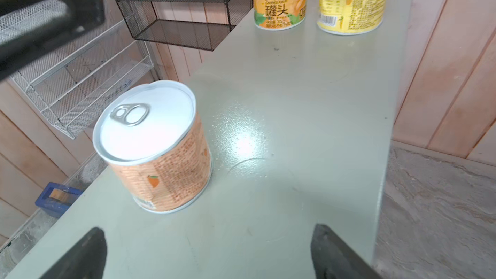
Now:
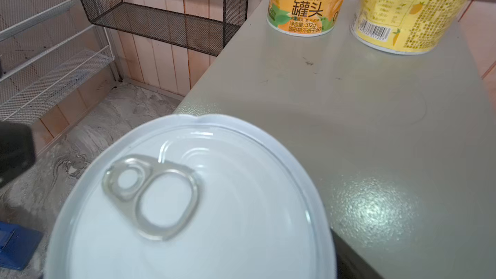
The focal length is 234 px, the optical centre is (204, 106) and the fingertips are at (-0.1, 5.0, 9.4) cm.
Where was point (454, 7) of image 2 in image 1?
out of view
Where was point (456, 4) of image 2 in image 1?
out of view
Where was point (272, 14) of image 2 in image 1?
[255, 16]
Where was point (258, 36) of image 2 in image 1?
[245, 34]
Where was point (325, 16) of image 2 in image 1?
[291, 13]
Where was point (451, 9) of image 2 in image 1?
out of view
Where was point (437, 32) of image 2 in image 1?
[370, 15]
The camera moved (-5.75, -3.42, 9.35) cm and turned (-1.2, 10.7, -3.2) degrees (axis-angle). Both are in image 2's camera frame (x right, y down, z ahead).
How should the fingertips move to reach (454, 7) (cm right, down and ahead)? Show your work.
In image 1: out of view, so can't triangulate
Depth by eye: about 18.4 cm
Right of the camera: about 19.7 cm
Down from the camera: about -7.3 cm
From the fingertips = (right, down, depth) - fingertips = (19.7, -7.3, 18.4) - (-0.1, 5.0, 9.4) = (19.8, -12.3, 9.0) cm
Between the fingers? no
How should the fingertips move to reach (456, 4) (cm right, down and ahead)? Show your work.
In image 1: out of view, so can't triangulate
Depth by eye: about 18.2 cm
Right of the camera: about 19.7 cm
Down from the camera: about -7.5 cm
From the fingertips = (right, down, depth) - fingertips = (19.7, -7.5, 18.2) - (-0.1, 5.0, 9.4) = (19.8, -12.5, 8.8) cm
Between the fingers? no
